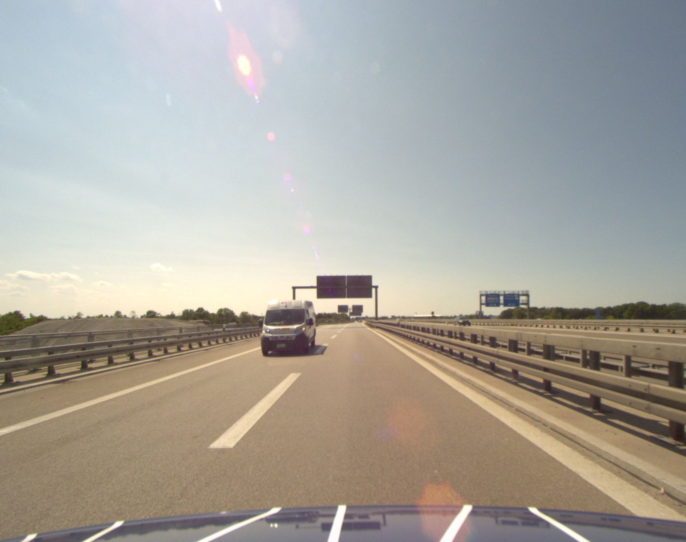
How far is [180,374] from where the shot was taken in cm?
1152

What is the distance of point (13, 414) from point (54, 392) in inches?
92.4

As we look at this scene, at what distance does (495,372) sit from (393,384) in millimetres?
2579

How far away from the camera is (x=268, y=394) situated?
26.1ft

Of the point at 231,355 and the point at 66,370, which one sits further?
the point at 231,355

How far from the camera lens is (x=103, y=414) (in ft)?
21.8

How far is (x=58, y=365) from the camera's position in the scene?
10.4 metres

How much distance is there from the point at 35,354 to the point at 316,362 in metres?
8.29

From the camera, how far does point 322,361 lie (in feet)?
44.4

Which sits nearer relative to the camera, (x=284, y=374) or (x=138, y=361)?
(x=284, y=374)

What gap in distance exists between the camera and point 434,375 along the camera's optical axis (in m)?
9.78

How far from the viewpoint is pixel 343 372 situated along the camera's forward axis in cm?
1095

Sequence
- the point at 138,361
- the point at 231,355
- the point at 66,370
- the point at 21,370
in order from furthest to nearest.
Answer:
the point at 231,355 → the point at 138,361 → the point at 66,370 → the point at 21,370

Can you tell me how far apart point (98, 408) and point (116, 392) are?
1474mm

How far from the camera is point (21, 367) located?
9.23m

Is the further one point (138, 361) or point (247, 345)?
point (247, 345)

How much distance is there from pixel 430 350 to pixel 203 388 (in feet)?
32.3

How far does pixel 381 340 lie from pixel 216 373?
46.1 feet

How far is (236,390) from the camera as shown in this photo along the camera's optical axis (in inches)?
337

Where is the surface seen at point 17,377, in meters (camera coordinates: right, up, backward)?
(-8.22, -2.66, -9.06)

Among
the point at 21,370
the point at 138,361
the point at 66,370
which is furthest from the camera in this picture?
the point at 138,361

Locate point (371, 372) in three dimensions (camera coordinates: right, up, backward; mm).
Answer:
(823, -2976, -10591)

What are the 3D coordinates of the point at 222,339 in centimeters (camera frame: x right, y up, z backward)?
(-778, -438, -2345)
